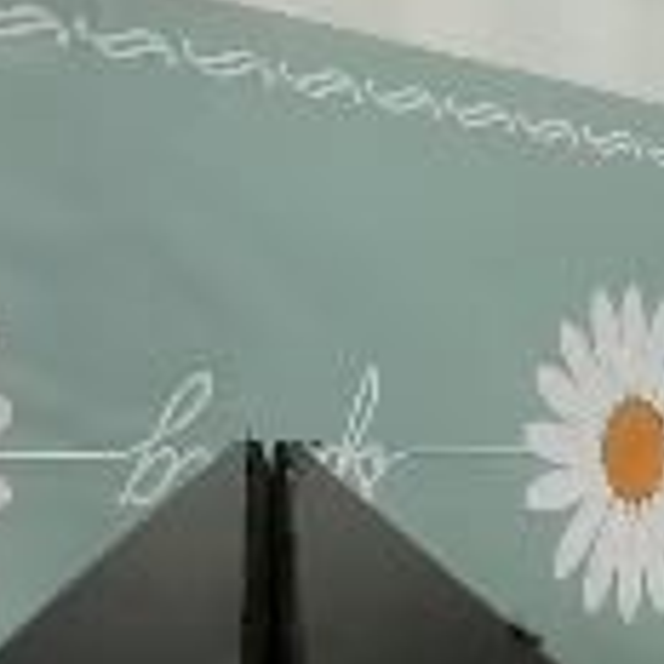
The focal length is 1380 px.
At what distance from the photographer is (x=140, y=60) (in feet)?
1.27

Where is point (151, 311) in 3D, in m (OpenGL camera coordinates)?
(-0.050, 0.006, -0.384)

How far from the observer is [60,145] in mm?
368

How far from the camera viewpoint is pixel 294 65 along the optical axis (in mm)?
422

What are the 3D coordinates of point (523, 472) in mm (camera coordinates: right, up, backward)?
(66, -48, -478)

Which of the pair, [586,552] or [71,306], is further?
[586,552]

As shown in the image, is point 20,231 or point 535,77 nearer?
point 20,231

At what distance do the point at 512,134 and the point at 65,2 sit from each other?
17.8cm

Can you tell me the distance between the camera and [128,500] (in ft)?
1.24

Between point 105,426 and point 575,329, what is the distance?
19.7 centimetres

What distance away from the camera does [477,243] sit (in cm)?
47.0

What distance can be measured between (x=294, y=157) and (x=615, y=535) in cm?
19.3

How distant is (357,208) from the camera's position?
0.44 metres

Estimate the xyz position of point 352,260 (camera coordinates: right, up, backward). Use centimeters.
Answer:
(0.6, 2.3, -43.3)

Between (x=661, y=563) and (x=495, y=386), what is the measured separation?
10.9 cm

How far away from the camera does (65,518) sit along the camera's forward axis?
1.196 ft

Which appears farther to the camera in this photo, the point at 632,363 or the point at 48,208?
the point at 632,363

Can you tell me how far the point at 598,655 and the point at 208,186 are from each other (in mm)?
228

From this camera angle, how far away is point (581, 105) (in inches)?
19.98

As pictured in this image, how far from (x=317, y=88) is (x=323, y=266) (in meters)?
0.06

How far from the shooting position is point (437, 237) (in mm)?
458
